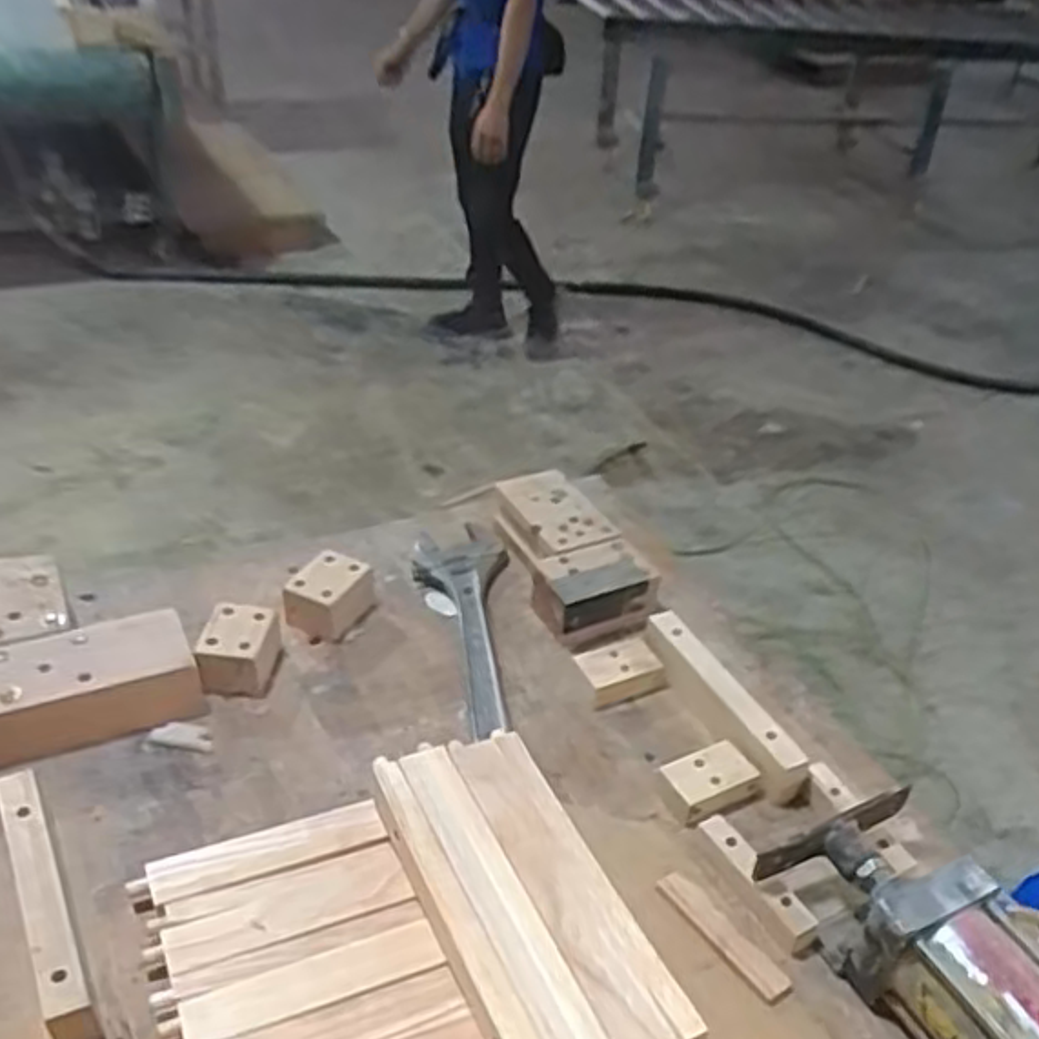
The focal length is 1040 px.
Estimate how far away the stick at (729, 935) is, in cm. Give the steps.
Edges: (665, 876), (784, 997)
Physical size: about 13.2 cm
Size in the image = sqrt((784 - 665)^2 + (997 - 876)^2) = 170 px
Depth = focal length * physical size / size in the image = 1040 * 13.2 / 170 = 80.8 cm
